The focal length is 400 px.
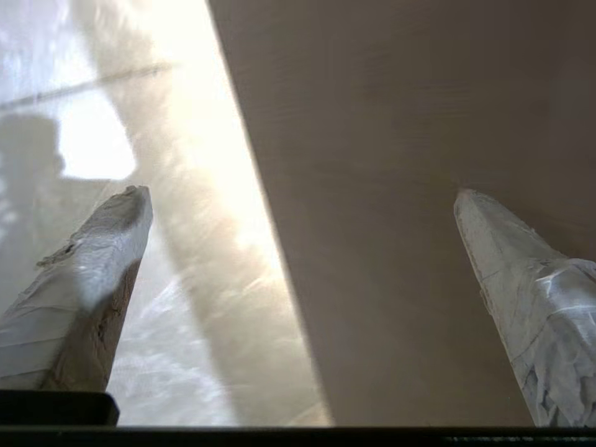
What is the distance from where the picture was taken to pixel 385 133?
0.167 meters

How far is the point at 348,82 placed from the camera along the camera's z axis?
175 millimetres

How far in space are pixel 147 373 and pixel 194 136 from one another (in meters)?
0.309

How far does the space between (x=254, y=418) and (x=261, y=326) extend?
149 millimetres

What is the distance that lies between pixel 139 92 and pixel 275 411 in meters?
0.495

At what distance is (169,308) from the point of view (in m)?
0.506

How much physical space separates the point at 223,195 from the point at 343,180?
33.7 cm

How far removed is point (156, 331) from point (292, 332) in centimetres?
20.5

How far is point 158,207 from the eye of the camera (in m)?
0.479

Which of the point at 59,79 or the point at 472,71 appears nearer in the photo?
the point at 472,71

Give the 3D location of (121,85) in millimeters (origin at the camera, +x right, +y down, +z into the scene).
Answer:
(-197, -154, 436)

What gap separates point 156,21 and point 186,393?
47.0 cm

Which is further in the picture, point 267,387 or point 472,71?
point 267,387

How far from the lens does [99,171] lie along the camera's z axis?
43.9cm

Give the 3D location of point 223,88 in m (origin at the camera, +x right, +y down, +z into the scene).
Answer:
(-0.093, -0.167, 0.491)

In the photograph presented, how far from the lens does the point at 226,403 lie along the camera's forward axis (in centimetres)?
57.0

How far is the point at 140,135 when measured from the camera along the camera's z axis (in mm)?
454

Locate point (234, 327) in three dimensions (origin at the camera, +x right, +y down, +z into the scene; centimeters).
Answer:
(-9.0, 14.6, 55.7)

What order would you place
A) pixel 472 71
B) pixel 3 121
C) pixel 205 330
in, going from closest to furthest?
1. pixel 472 71
2. pixel 3 121
3. pixel 205 330

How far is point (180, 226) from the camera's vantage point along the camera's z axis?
49.5cm

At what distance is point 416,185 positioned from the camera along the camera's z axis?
16.5 cm

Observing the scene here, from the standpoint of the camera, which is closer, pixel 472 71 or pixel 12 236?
pixel 472 71

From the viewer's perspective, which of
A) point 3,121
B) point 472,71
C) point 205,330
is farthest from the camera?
point 205,330
